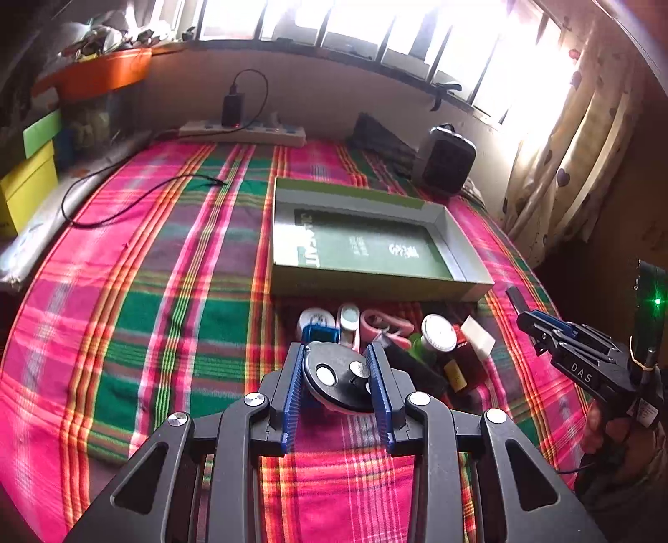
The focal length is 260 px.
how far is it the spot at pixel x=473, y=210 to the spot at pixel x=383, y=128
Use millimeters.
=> roughly 275 millimetres
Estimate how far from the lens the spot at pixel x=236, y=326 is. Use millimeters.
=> roughly 182 millimetres
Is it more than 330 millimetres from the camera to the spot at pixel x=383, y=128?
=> yes
